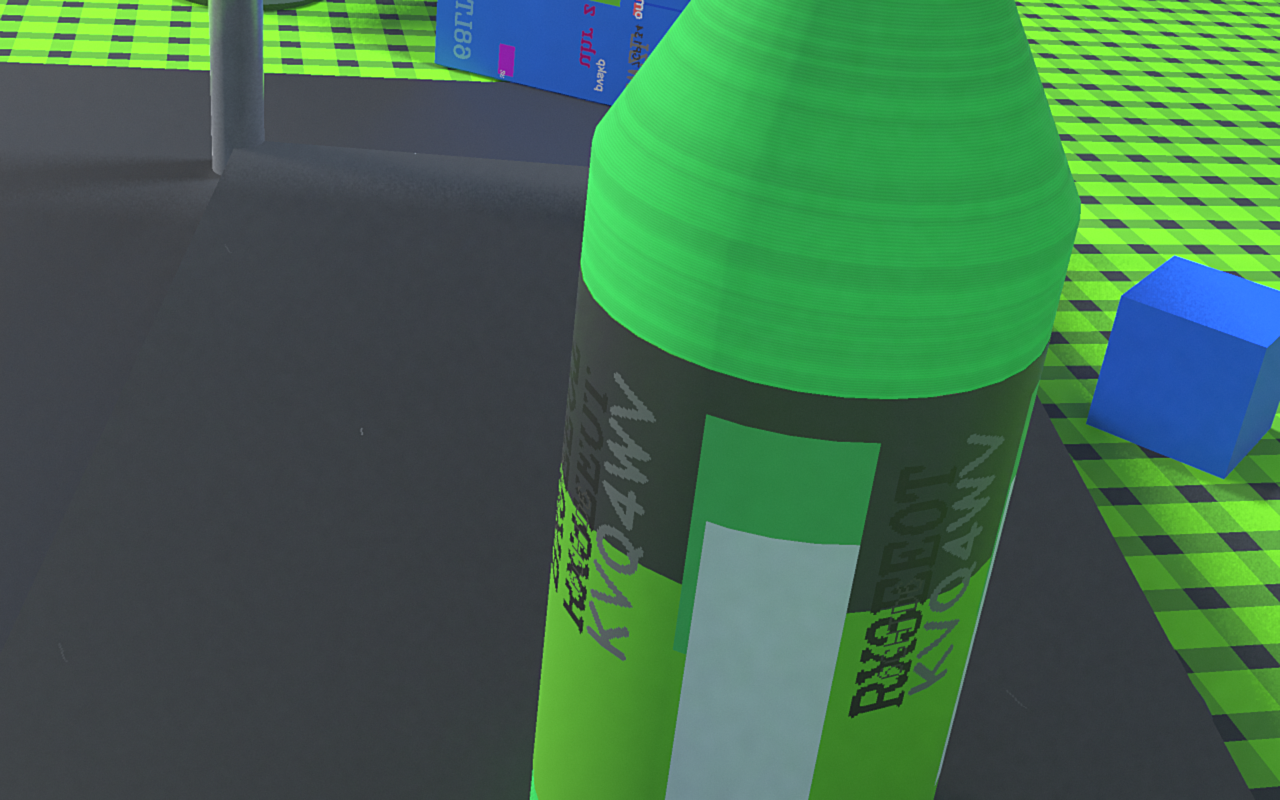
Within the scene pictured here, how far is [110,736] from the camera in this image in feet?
0.954

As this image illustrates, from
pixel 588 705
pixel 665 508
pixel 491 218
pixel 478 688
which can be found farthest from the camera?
pixel 491 218

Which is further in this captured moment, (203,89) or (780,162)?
(203,89)

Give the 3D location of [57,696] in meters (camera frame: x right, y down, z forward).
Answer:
(-0.107, 0.054, 0.298)

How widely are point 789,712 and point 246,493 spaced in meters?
0.175

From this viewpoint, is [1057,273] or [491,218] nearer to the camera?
[1057,273]

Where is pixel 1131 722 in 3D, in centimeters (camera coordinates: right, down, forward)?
(9.8, 6.4, 32.4)

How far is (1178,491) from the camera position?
429 millimetres

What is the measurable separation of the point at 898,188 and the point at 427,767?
15.1 centimetres

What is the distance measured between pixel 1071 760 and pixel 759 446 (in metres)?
0.140

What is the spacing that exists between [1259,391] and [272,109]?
0.361 metres

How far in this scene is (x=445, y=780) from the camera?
0.951ft

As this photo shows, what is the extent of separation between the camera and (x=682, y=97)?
0.204 m

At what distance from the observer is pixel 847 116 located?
0.636ft

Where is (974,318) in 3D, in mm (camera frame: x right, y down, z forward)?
(41, -10, 201)

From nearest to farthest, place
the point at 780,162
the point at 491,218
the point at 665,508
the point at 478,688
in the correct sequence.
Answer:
1. the point at 780,162
2. the point at 665,508
3. the point at 478,688
4. the point at 491,218

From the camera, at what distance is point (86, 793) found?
0.912ft

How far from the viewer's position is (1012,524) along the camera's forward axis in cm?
38.5

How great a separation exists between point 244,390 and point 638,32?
0.925 feet

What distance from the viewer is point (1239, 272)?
0.566 metres

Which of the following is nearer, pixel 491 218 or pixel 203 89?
pixel 491 218

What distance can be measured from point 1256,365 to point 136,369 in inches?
11.21

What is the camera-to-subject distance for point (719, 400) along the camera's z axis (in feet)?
0.677
